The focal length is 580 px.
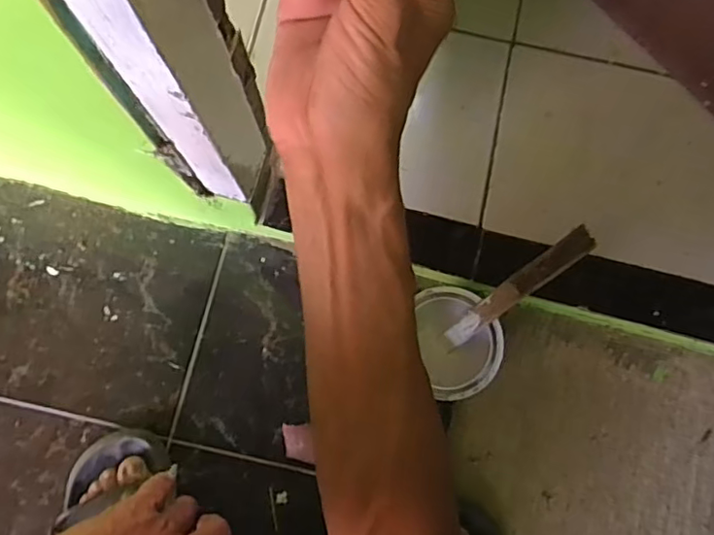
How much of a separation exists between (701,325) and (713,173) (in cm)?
18.1

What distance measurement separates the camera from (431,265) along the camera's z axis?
65.6cm

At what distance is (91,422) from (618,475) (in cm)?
58.8

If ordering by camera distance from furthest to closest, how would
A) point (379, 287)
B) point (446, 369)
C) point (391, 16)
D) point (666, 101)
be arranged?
point (666, 101)
point (446, 369)
point (379, 287)
point (391, 16)

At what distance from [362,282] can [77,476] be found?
49.1cm

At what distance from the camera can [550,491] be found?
0.629 meters

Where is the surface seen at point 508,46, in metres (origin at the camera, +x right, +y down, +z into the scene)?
(0.188, -0.275, 0.710)

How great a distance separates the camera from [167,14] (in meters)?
0.336

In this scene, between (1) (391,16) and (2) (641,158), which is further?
(2) (641,158)

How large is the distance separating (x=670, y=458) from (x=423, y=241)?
0.370m

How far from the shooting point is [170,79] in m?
0.370

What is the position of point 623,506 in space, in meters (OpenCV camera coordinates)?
(0.295, 0.264, 0.627)

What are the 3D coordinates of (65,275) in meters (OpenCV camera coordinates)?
(-0.334, 0.009, 0.676)

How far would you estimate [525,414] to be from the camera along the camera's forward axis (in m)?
0.640

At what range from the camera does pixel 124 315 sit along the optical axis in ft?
2.188

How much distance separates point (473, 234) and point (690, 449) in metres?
0.342

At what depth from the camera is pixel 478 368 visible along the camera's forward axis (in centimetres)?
54.4

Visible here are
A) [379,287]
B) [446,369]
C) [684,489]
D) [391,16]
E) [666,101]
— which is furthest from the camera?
[666,101]

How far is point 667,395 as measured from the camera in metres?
0.650

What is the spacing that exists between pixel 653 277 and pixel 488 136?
0.810 feet

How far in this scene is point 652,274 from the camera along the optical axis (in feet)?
2.058

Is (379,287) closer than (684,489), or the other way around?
(379,287)

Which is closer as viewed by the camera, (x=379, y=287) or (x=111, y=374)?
(x=379, y=287)
